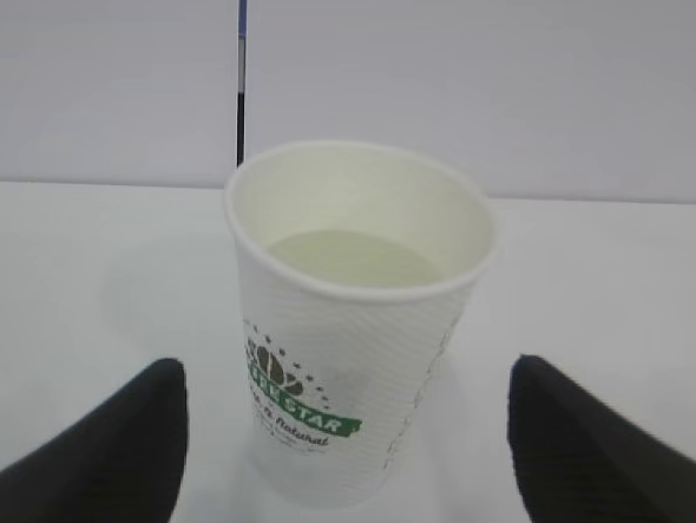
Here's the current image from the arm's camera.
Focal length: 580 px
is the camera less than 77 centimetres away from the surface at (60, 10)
yes
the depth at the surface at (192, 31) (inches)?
15.6 inches
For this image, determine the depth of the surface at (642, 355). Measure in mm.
383 millimetres
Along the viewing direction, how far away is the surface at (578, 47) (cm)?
45.1 centimetres
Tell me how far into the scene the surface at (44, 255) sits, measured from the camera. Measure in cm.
35.3 centimetres
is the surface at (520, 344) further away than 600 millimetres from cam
no
